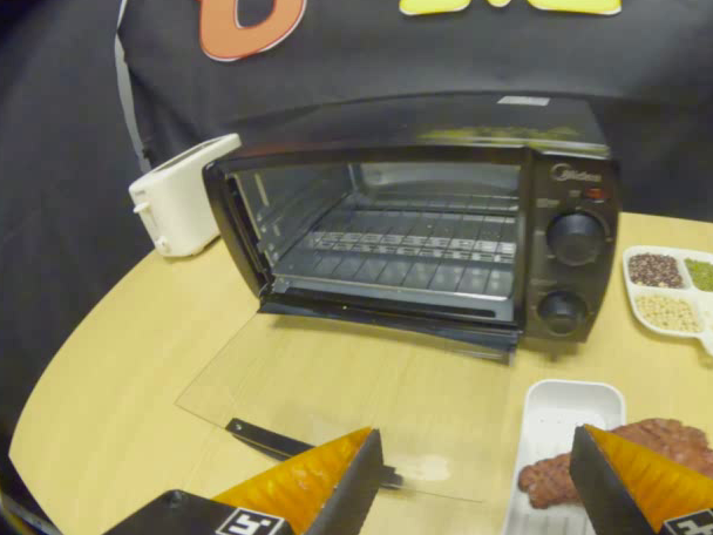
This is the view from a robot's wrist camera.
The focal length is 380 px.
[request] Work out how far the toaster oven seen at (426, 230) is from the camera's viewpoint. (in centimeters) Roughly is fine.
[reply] 44
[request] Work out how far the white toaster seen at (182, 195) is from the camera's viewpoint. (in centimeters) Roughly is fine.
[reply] 56
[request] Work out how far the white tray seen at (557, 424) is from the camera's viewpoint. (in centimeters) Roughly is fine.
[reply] 21
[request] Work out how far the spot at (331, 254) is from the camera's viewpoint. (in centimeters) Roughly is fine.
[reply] 42
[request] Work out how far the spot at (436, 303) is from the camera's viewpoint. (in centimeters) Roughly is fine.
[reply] 33
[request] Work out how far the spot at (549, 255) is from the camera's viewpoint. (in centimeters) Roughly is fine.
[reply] 23
